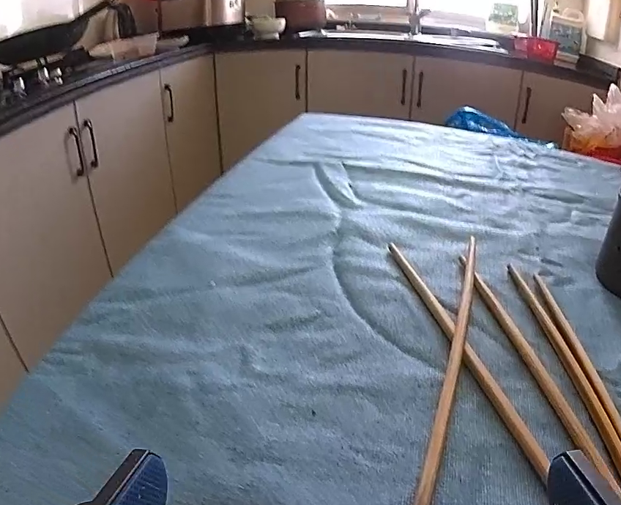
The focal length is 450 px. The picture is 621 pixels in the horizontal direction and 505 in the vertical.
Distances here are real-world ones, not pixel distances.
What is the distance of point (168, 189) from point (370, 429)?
1.36m

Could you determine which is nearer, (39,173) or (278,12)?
(39,173)

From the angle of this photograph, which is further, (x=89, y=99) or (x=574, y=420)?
(x=89, y=99)

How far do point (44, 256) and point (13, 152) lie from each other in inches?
10.09

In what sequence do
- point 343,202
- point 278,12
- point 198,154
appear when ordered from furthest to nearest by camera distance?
point 278,12 → point 198,154 → point 343,202

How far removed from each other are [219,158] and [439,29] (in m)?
1.07

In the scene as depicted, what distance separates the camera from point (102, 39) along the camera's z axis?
1575mm

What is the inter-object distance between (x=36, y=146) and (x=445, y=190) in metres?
0.85

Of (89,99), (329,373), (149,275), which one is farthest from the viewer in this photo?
(89,99)

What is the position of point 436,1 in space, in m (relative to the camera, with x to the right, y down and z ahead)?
(0.529, -1.172, 1.785)

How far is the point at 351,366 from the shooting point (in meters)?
0.23

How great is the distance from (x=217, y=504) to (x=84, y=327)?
0.497ft

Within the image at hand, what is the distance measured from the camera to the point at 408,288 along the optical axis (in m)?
0.29

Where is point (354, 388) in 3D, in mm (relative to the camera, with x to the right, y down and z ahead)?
(22, 67, 216)

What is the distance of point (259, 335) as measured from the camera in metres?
0.25

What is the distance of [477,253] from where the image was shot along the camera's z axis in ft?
1.09

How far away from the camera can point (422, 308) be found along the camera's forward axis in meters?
0.27

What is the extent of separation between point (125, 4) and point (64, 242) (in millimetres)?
1159

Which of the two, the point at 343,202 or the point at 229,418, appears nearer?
the point at 229,418

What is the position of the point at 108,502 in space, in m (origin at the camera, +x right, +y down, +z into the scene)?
(-0.045, 0.050, 0.078)

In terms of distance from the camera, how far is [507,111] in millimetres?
1390

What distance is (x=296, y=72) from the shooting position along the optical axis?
1524 millimetres

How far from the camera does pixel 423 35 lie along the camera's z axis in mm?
1664
